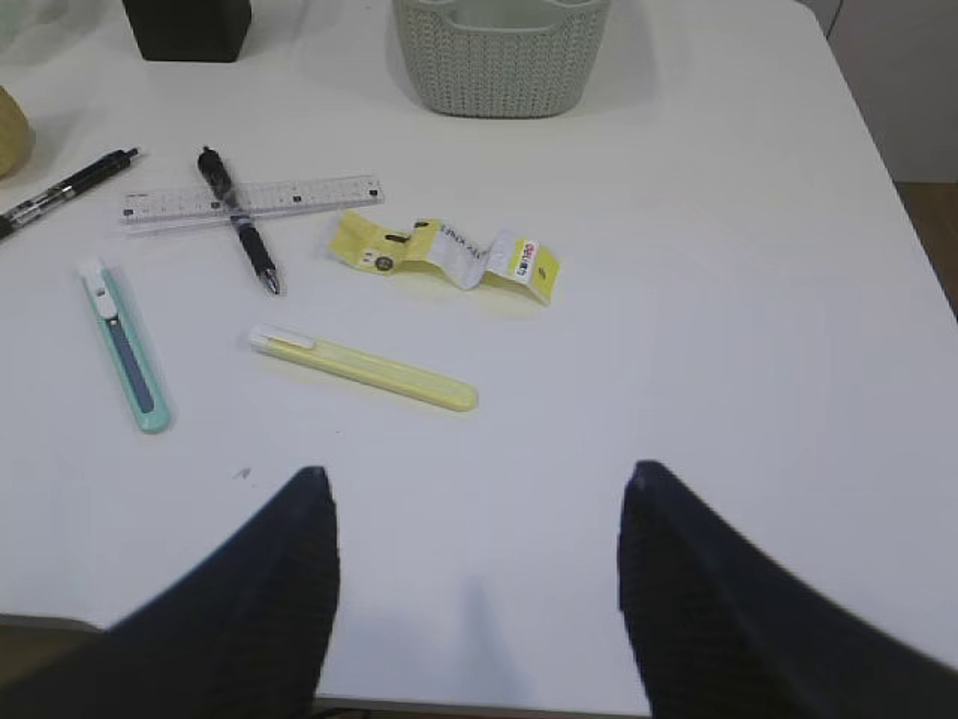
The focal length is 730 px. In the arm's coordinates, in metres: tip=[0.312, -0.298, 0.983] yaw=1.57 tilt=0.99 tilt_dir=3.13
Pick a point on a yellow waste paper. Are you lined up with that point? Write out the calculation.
Yellow waste paper: at (370, 247)
Where the gripper would land if it went straight down: (459, 676)
Gap right in the picture ~ -0.054 m
Gap up in the picture ~ 0.246 m
Picture right, in the arm's axes = (cos(yaw), sin(yaw)) = (cos(1.57), sin(1.57)) = (0.001, 1.000)
Picture up, in the arm's axes = (-sin(yaw), cos(yaw)) = (-1.000, 0.001)
Move = gap right * picture right + gap up * picture up = -0.054 * (0.001, 1.000) + 0.246 * (-1.000, 0.001) = (-0.246, -0.054) m
New position = tip + move = (0.312, -0.298) + (-0.246, -0.054) = (0.066, -0.352) m
Length of the move = sqrt((-0.246)**2 + (-0.054)**2) = 0.252 m
Lined up (within 0.02 m)? 0.252 >= 0.02, so no
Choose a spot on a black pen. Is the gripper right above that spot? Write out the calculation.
Black pen: at (211, 165)
Where the gripper would land if it went straight down: (459, 676)
Gap right in the picture ~ -0.163 m
Gap up in the picture ~ 0.314 m
Picture right, in the arm's axes = (cos(yaw), sin(yaw)) = (cos(1.57), sin(1.57)) = (0.001, 1.000)
Picture up, in the arm's axes = (-sin(yaw), cos(yaw)) = (-1.000, 0.001)
Move = gap right * picture right + gap up * picture up = -0.163 * (0.001, 1.000) + 0.314 * (-1.000, 0.001) = (-0.314, -0.163) m
New position = tip + move = (0.312, -0.298) + (-0.314, -0.163) = (-0.002, -0.461) m
Length of the move = sqrt((-0.314)**2 + (-0.163)**2) = 0.354 m
Lined up (within 0.02 m)? 0.354 >= 0.02, so no
